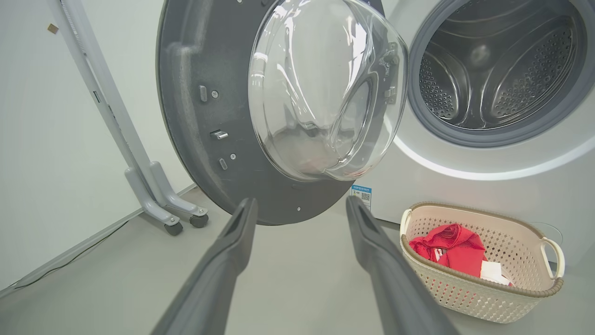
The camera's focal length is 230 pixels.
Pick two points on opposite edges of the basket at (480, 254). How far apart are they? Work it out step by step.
Physical size ~ 24.5 cm
Edges: (465, 314), (491, 213)
Size in pixels = sqrt((491 - 465)**2 + (314 - 213)**2) = 104 px
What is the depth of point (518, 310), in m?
0.41
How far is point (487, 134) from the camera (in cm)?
47.9
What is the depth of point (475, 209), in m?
0.55
